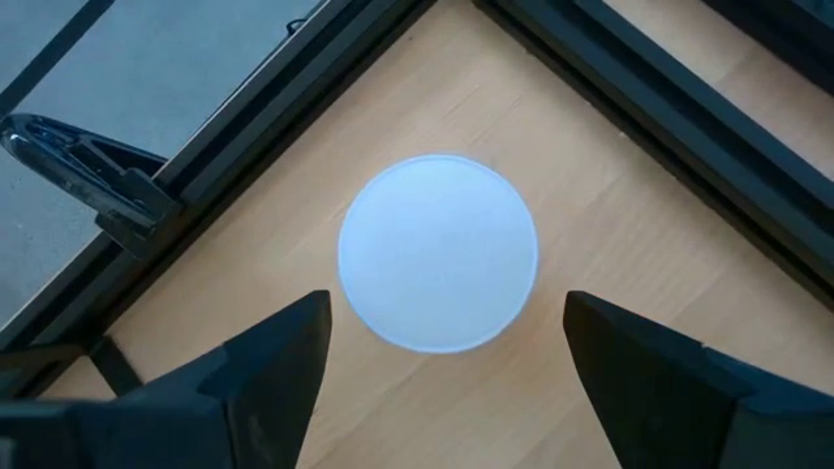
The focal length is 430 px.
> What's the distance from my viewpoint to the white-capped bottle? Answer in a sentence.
From the viewpoint of this photo, the white-capped bottle is 3.6 inches away.
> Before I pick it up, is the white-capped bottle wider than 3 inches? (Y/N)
N
